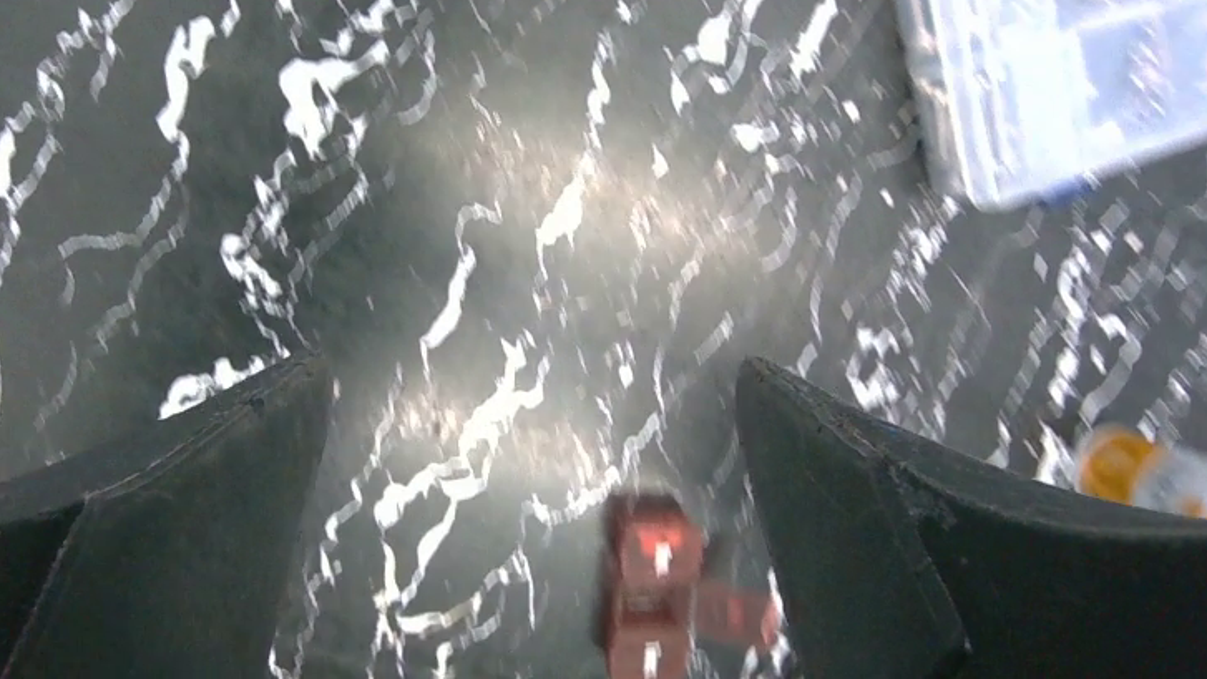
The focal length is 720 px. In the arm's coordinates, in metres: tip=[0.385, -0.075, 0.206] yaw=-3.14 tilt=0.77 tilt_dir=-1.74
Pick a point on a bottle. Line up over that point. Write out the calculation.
Bottle: at (1138, 472)
Going straight down, the gripper lands at: (468, 274)
Offset right in the image ≈ 0.347 m
Offset up in the image ≈ -0.106 m
Image right, in the arm's axes = (cos(yaw), sin(yaw)) = (cos(-3.14), sin(-3.14)) = (-1.000, -0.002)
Image up, in the arm's axes = (-sin(yaw), cos(yaw)) = (0.002, -1.000)
Move = offset right × image right + offset up × image up = 0.347 × (-1.000, -0.002) + (-0.106) × (0.002, -1.000) = (-0.347, 0.105) m
Target = tip + move = (0.385, -0.075) + (-0.347, 0.105) = (0.038, 0.030) m
Distance to move = √((-0.347)² + 0.105²) = 0.363 m
Already lined up (within 0.02 m)? 0.363 ≥ 0.02, so no
